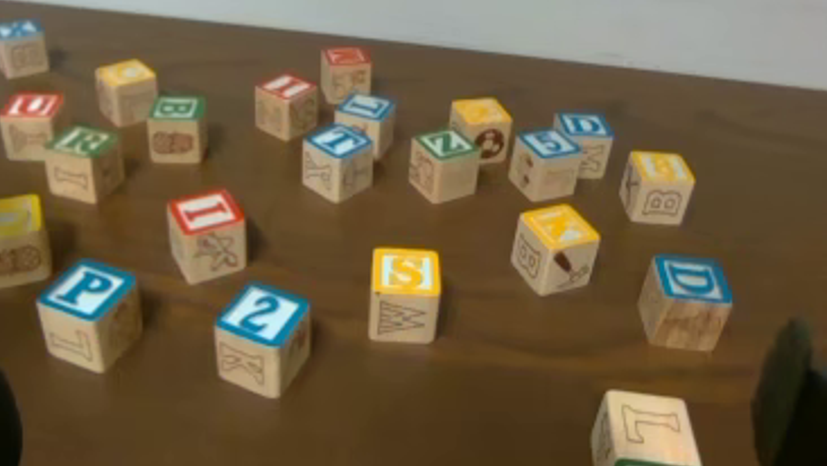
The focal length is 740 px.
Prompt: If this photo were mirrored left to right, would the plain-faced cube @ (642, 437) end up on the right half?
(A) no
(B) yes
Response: A

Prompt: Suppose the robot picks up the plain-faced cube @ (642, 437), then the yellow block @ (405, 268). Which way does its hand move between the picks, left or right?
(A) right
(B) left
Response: B

